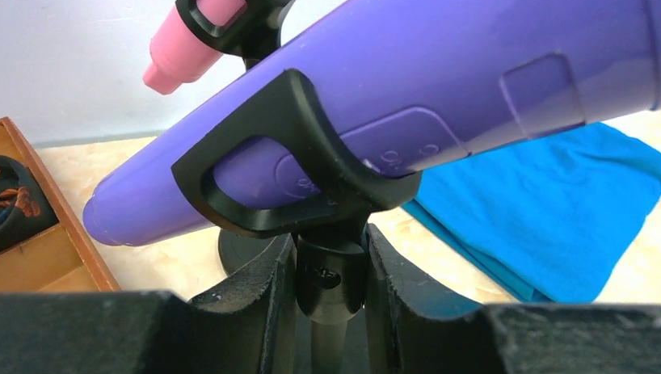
* **the pink microphone near [179, 54] or the purple microphone near [387, 98] in front:** the purple microphone
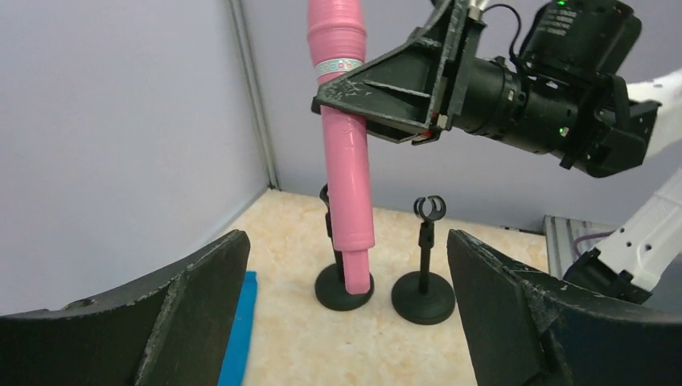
* **the pink microphone near [346, 145] or point [638, 64] in front:** the pink microphone near [346, 145]
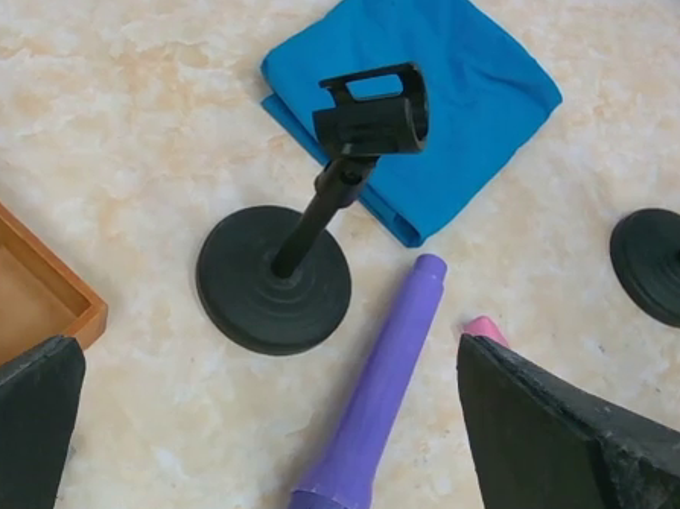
* **the purple microphone near [378, 404] or point [25, 369] in front:** point [25, 369]
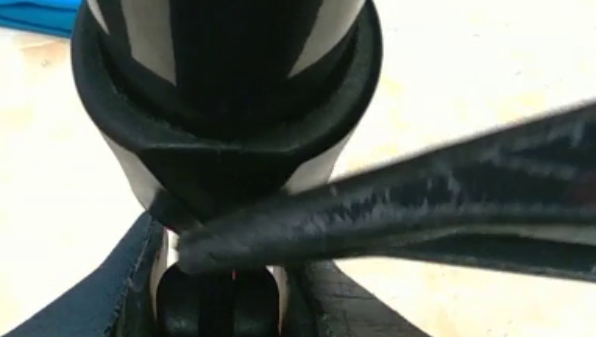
* **point [283, 312] or point [520, 3] in front:** point [283, 312]
